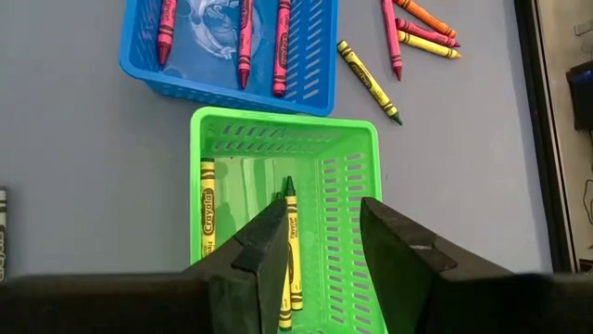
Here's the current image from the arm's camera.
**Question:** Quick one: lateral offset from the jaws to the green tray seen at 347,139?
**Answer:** Right by 2.5 centimeters.

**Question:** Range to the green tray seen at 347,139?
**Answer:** 19.9 centimeters.

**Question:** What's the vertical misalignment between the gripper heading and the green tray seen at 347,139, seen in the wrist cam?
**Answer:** Up by 0.2 centimeters.

